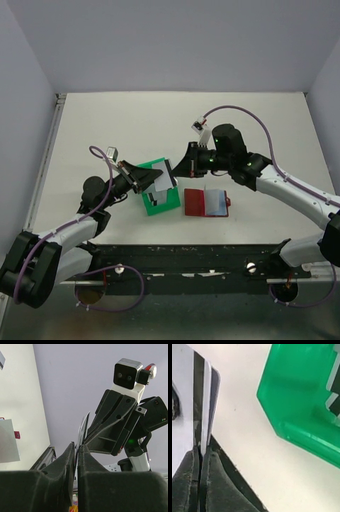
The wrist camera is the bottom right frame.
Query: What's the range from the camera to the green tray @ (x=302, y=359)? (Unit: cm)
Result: About 31.3cm
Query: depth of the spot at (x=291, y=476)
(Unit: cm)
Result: About 37.7cm
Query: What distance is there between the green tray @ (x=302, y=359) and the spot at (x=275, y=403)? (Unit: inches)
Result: About 1.8in
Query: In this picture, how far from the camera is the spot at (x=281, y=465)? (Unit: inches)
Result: About 15.1in
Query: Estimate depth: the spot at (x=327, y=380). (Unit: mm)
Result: About 340mm
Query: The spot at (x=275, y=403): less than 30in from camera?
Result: Yes
